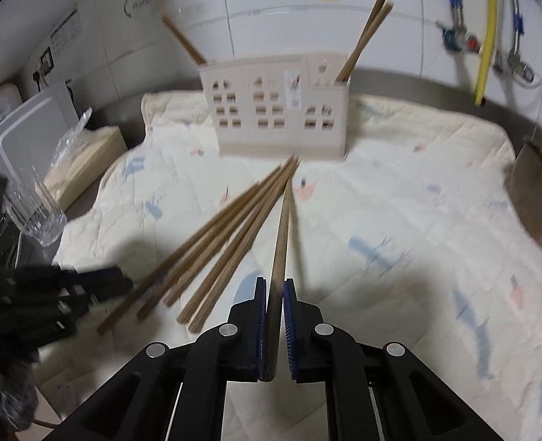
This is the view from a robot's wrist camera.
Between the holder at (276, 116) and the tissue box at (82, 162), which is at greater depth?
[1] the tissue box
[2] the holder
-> [1] the tissue box
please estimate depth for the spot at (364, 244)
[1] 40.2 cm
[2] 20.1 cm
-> [2] 20.1 cm
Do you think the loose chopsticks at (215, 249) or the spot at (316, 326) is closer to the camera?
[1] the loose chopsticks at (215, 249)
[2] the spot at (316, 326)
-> [2] the spot at (316, 326)
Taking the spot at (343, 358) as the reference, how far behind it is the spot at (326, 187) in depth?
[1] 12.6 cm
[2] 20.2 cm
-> [2] 20.2 cm
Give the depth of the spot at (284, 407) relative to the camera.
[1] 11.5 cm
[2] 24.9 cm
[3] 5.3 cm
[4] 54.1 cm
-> [1] 11.5 cm
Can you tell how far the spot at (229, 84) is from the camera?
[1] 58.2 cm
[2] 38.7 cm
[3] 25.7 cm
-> [3] 25.7 cm
